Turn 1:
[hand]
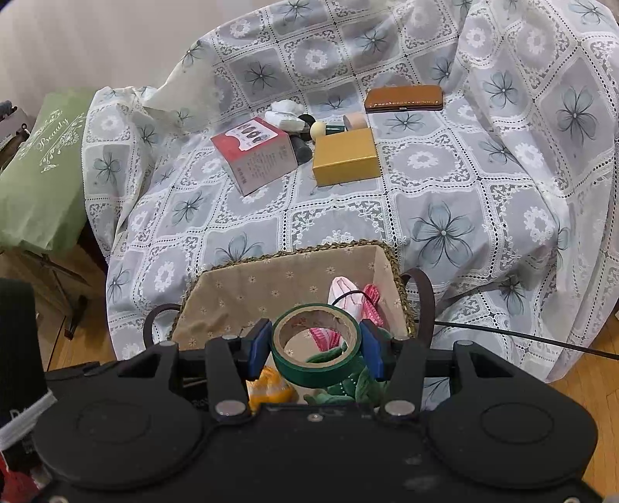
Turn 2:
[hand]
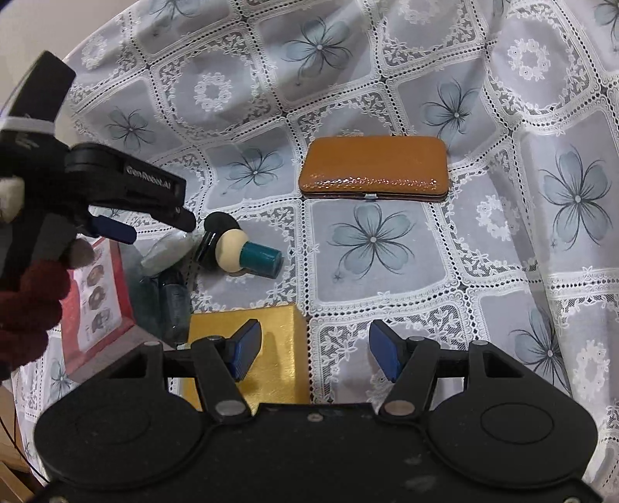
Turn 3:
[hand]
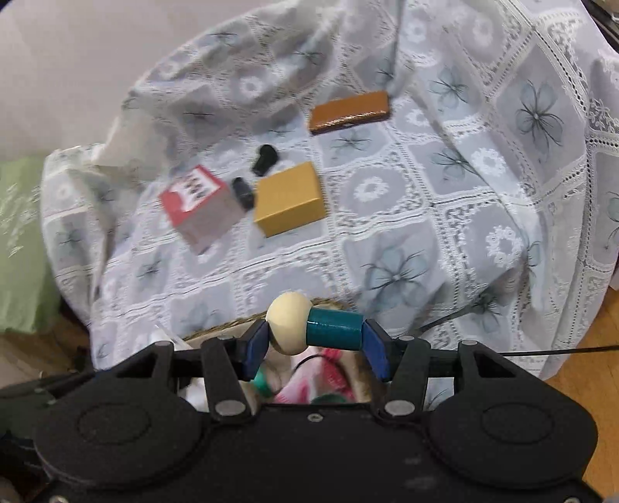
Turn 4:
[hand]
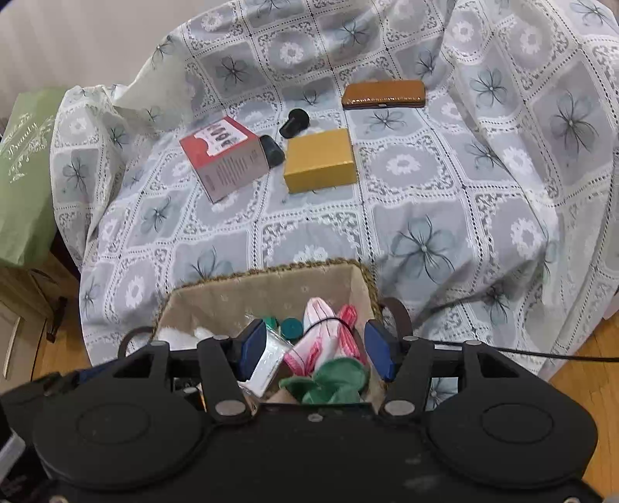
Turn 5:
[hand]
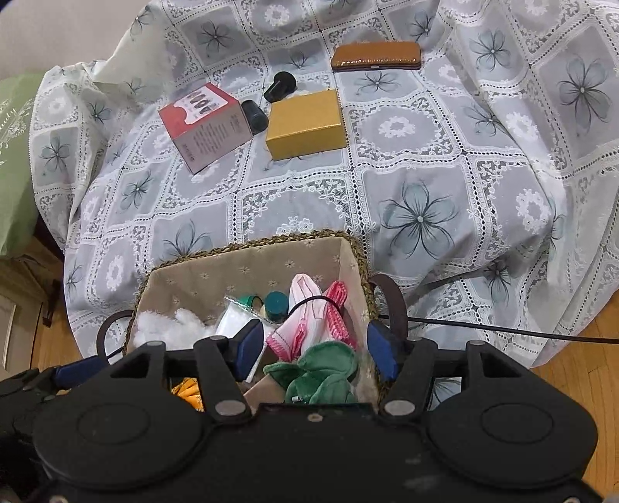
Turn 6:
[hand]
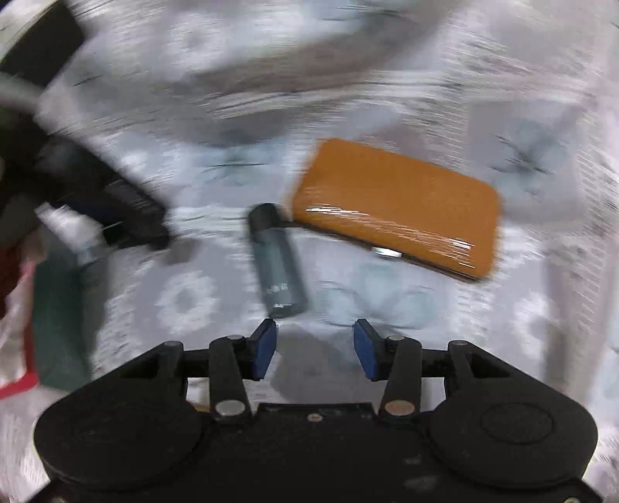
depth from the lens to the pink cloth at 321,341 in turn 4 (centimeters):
25.3
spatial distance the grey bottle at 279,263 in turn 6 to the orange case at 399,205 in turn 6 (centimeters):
8.5
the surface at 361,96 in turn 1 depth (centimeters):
54.2
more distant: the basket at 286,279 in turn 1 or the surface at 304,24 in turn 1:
surface at 304,24 in turn 1
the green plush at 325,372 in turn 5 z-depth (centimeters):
21.0
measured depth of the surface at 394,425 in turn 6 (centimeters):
5.6
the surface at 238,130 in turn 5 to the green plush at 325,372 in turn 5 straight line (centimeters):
30.4
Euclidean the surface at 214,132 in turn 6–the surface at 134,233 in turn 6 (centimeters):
11.4
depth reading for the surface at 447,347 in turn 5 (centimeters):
22.9
